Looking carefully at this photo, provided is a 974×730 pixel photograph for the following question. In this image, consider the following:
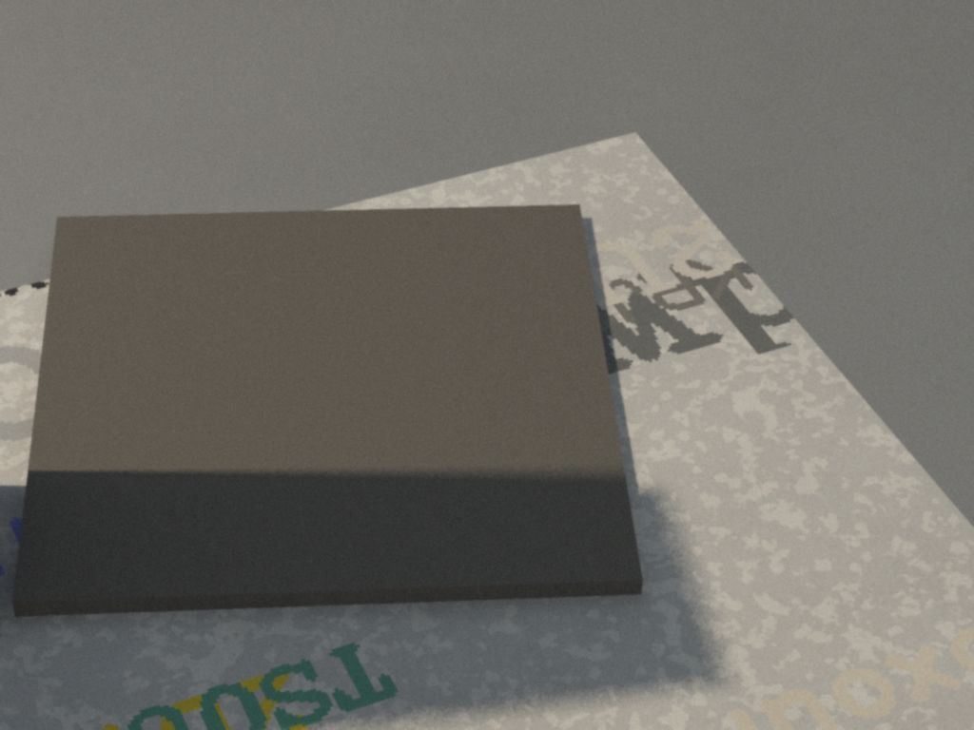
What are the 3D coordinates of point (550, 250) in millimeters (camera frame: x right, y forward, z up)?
(13, 466, 23)

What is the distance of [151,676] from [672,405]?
0.115 metres

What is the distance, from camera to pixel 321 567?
0.397 metres

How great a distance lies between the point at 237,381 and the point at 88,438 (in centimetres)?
3.1

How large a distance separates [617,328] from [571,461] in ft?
0.144

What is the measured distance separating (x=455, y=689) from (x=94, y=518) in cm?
7.3

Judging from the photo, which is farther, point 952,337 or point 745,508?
point 952,337

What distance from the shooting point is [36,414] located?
1.393 ft

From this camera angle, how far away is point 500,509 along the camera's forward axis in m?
0.409

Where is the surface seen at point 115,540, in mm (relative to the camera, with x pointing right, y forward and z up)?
(-65, 401, -31)

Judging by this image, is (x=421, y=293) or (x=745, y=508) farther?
(x=421, y=293)

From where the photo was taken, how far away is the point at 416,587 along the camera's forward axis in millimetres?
394

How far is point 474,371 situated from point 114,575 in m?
0.083

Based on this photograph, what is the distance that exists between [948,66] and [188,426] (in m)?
0.210

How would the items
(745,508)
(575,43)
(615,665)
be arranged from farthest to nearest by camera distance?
(575,43) > (745,508) > (615,665)

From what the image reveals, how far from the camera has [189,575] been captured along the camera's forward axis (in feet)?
1.295

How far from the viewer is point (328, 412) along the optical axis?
1.402ft

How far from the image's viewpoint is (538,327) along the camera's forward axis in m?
0.447

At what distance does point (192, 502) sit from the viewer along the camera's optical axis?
408mm

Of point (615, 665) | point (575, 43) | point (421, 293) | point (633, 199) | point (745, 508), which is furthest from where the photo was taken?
point (575, 43)

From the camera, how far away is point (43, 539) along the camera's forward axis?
40.1 centimetres

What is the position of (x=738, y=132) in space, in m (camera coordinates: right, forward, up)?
(0.056, 0.509, 0.052)
